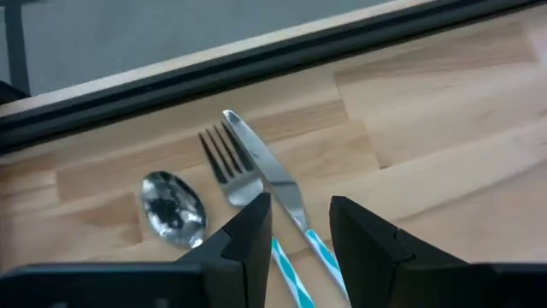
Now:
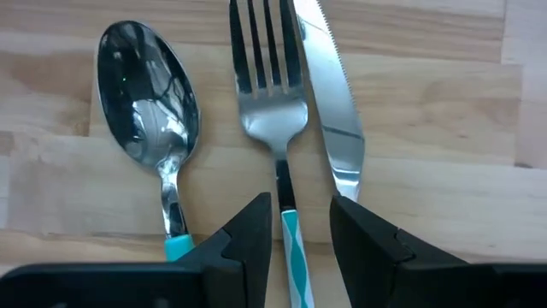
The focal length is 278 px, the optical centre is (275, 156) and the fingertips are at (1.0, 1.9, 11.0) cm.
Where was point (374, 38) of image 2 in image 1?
[281, 131]
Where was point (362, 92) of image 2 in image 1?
[286, 161]
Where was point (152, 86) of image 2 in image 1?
[175, 201]
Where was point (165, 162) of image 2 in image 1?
[193, 238]
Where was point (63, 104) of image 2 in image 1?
[122, 228]
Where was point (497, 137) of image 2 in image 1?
[365, 157]
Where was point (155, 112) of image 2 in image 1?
[181, 215]
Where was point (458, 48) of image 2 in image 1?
[326, 121]
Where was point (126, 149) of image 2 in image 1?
[168, 240]
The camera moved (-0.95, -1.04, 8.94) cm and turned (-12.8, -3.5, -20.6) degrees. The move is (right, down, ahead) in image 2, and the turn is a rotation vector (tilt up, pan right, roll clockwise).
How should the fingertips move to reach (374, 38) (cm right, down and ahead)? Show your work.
Match in image 1: (281, 131)
Lens distortion: small
With the camera's turn undone = (281, 131) rotated by (12.8, 3.5, 20.6) degrees = (319, 74)
Shift in x = 319 - 374 = -55 px
Pixels from centre = 319 - 275 = 44 px
Depth = (focal length * move right - pixels from centre * move ahead) / shift = (278 * (-0.95) - 44 * 8.94) / (-55) = (-264.1 - 393.36) / (-55) = -657.46 / (-55) = 12.0 cm
Right of the camera = (x - centre x) * depth / focal length = (374 - 275) * 12.0 / 278 = 4.3 cm
Down from the camera = (y - centre y) * depth / focal length = (38 - 156) * 12.0 / 278 = -5.1 cm
From the fingertips = (right, down, depth) - fingertips = (4.3, -5.1, 12.0) - (1.0, 1.9, 11.0) = (3.3, -7.0, 1.0) cm
Would closing now pinch that exact spot? no
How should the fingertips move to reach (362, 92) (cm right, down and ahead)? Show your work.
Match in image 1: (286, 161)
Lens distortion: small
With the camera's turn undone = (286, 161) rotated by (12.8, 3.5, 20.6) degrees = (312, 106)
Shift in x = 312 - 362 = -50 px
Pixels from centre = 312 - 275 = 37 px
Depth = (focal length * move right - pixels from centre * move ahead) / shift = (278 * (-0.95) - 37 * 8.94) / (-50) = (-264.1 - 330.78) / (-50) = -594.88 / (-50) = 11.9 cm
Right of the camera = (x - centre x) * depth / focal length = (362 - 275) * 11.9 / 278 = 3.7 cm
Down from the camera = (y - centre y) * depth / focal length = (92 - 156) * 11.9 / 278 = -2.7 cm
From the fingertips = (right, down, depth) - fingertips = (3.7, -2.7, 11.9) - (1.0, 1.9, 11.0) = (2.7, -4.6, 0.9) cm
Would closing now pinch that exact spot? no
